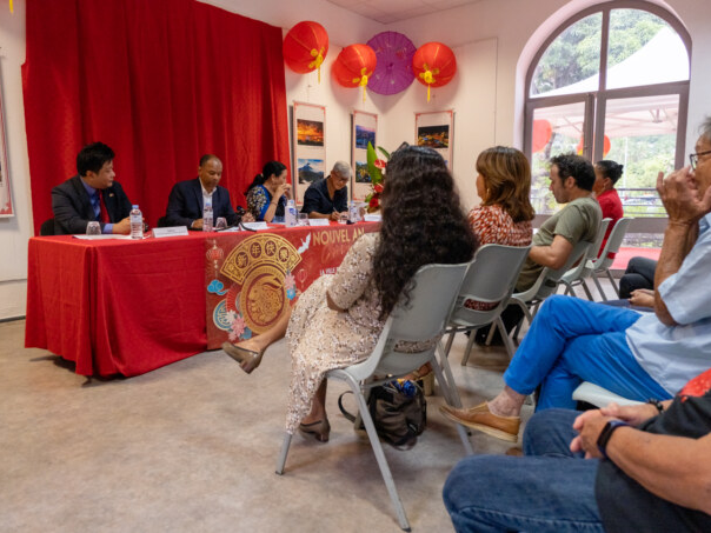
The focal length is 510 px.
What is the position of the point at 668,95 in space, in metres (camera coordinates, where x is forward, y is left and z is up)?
(5.65, -3.41, 1.87)

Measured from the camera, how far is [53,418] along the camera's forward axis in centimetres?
220

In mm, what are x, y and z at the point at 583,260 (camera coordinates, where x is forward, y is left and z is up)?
(3067, -1357, 35)

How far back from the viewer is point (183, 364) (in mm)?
2932

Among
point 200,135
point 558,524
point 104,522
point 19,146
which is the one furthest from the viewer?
point 200,135

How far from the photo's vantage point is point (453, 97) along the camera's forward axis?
6.70 m

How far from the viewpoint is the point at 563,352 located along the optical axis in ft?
5.26

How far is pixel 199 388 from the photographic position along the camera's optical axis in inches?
101

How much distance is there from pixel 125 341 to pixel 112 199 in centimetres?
132

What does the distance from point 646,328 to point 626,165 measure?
17.7ft

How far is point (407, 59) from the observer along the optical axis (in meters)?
6.44

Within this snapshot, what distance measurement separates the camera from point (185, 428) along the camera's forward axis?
213 cm

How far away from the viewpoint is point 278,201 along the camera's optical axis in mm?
4612

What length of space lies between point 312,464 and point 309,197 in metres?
3.08

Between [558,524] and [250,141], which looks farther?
[250,141]

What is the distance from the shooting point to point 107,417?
222 centimetres

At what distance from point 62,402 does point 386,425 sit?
1544 mm

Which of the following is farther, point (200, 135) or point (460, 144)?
point (460, 144)

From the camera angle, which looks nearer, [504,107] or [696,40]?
[696,40]

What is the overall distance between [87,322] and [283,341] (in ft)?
4.30

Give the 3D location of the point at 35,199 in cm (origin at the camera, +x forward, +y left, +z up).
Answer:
(388, 248, 52)

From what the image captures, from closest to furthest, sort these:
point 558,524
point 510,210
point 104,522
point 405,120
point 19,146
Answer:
point 558,524
point 104,522
point 510,210
point 19,146
point 405,120

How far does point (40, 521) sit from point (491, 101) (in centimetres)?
624
